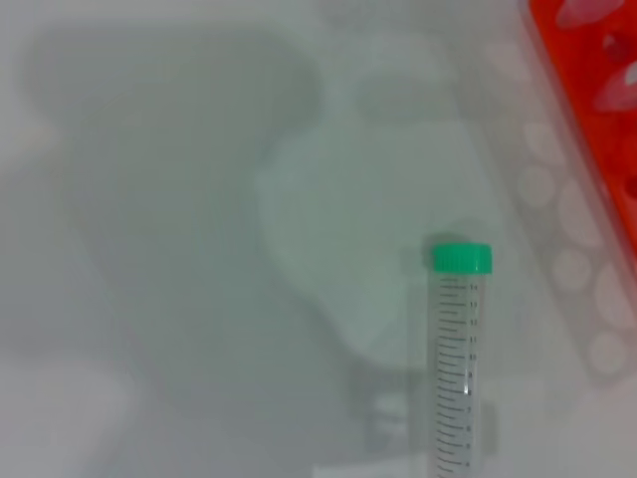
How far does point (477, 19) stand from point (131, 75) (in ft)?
0.45

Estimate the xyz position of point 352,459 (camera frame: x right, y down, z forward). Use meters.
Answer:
(0.015, 0.081, 0.226)

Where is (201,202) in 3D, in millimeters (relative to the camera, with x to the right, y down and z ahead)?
(-40, -14, 221)

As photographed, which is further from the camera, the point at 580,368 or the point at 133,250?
the point at 580,368

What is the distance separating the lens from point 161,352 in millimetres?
216

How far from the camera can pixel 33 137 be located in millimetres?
211

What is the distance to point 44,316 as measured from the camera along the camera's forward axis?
20.9 cm

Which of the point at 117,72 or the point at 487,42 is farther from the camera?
the point at 487,42

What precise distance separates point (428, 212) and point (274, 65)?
0.269ft

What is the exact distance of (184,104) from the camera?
22.2 cm

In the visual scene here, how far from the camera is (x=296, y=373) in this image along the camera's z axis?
22.4cm

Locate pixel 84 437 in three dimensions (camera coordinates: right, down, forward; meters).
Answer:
(-0.078, 0.067, 0.209)

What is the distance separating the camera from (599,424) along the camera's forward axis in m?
0.25

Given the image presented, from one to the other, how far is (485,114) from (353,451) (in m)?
0.14

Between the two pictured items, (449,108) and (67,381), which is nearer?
(67,381)

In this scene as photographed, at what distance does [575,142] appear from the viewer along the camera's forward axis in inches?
9.88

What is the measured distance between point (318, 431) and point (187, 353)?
5.6 centimetres

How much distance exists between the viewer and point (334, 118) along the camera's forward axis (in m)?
0.23

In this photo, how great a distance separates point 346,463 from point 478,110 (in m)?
0.15

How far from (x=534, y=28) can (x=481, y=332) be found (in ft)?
0.41

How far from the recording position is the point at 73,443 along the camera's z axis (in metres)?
0.21
